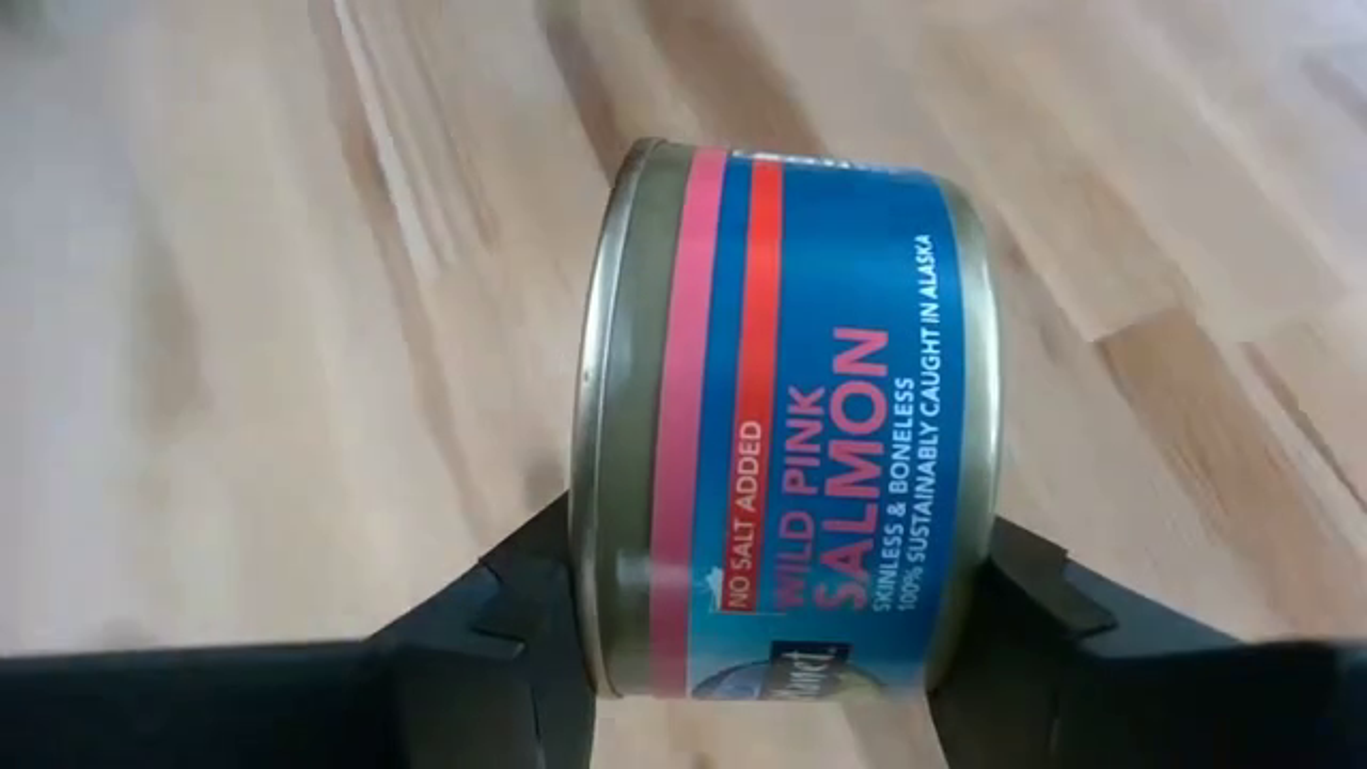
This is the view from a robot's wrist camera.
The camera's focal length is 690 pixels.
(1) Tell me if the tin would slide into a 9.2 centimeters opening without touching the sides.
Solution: yes
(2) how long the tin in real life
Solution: ~6.5 centimeters
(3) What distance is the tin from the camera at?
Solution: ~6.9 centimeters
